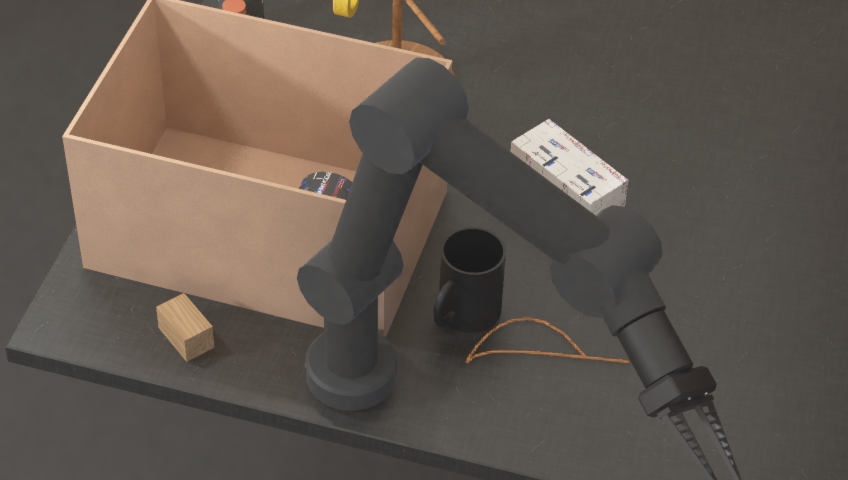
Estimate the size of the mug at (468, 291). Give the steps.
True span ≈ 12.2 cm
Edge pixels: (464, 331), (477, 227)
Span in pixels = √((477 − 464)² + (331 − 227)²) = 105 px
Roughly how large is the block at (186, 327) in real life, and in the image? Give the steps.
True span ≈ 7.4 cm
Edge pixels: (165, 302), (205, 351)
Span in pixels = √((205 − 165)² + (351 − 302)²) = 63 px
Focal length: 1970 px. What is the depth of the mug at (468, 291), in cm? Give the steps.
Distance = focal length × true span ÷ span in pixels = 1970 × 12.2 ÷ 105 = 228.9 cm
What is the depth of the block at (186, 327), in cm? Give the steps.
Distance = focal length × true span ÷ span in pixels = 1970 × 7.4 ÷ 63 = 231.4 cm
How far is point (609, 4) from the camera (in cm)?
272.3
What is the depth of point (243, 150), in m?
2.51
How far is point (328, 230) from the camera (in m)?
2.19
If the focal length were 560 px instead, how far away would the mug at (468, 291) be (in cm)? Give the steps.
Distance = focal length × true span ÷ span in pixels = 560 × 12.2 ÷ 105 = 65.1 cm
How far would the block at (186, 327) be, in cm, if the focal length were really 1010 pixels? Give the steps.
Distance = focal length × true span ÷ span in pixels = 1010 × 7.4 ÷ 63 = 118.6 cm
